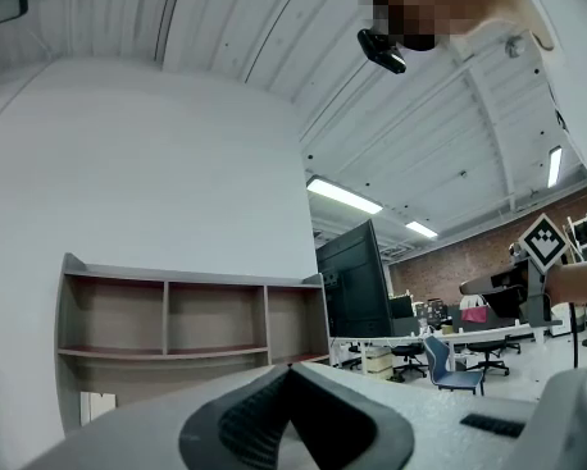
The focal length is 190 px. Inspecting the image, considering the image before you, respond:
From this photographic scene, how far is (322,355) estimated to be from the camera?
0.649 metres

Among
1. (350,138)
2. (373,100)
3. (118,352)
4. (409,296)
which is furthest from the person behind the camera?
(409,296)

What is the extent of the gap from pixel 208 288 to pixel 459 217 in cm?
519.8

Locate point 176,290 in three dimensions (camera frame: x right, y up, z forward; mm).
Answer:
(-404, -179, 577)

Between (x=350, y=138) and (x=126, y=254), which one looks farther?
(x=350, y=138)

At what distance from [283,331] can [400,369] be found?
3.376 m

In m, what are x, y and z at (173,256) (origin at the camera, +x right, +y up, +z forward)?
(-0.427, -0.067, 0.616)

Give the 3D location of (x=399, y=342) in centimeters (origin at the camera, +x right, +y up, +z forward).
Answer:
(145.6, -140.0, 217.0)

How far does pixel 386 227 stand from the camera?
3.944 meters

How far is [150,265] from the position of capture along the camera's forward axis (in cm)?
56.0

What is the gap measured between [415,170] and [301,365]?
3.164 meters

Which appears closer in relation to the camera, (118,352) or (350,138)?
(118,352)

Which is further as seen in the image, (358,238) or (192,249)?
(358,238)

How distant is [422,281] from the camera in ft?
14.695

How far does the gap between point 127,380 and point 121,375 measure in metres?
0.026

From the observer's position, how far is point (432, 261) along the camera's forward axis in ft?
14.421

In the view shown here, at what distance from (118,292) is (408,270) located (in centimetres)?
582.4

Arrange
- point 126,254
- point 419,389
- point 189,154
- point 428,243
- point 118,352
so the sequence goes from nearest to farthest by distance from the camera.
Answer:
point 419,389 → point 118,352 → point 126,254 → point 189,154 → point 428,243

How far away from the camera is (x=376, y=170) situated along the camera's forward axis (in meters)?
2.551

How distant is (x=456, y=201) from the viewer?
3.195m

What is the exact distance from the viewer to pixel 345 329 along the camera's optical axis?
116.5cm

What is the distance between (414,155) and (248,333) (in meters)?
2.772

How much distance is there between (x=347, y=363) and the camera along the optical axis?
3.655 meters
